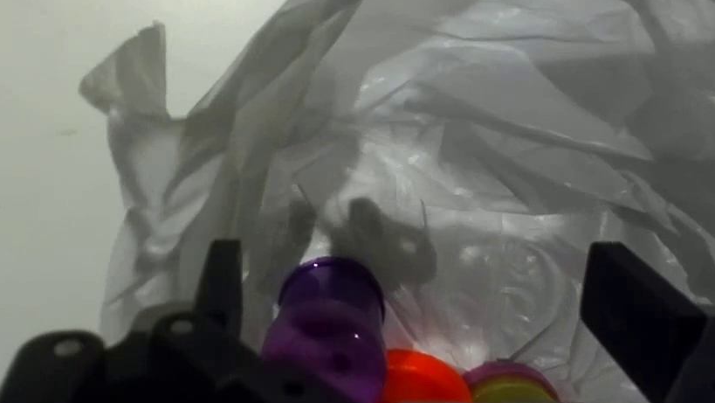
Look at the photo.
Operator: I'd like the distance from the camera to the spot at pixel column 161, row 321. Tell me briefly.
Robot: The camera is separated from the spot at pixel column 161, row 321 by 4.5 inches.
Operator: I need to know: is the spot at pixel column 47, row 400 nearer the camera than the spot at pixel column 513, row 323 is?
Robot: Yep.
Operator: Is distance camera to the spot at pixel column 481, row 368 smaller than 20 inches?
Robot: Yep.
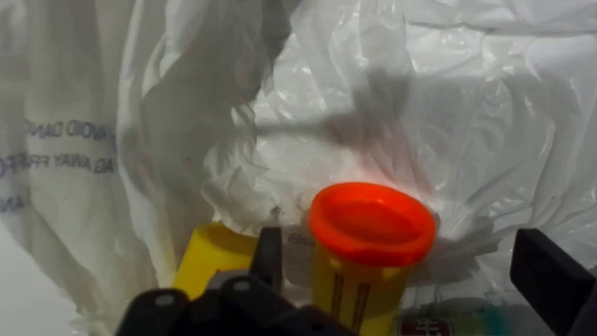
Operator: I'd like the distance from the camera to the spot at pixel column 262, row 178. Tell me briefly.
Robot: The camera is separated from the spot at pixel column 262, row 178 by 7.6 inches.
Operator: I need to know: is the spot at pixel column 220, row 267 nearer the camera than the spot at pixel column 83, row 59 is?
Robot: Nope.
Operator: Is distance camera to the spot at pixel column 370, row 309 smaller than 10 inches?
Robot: Yep.
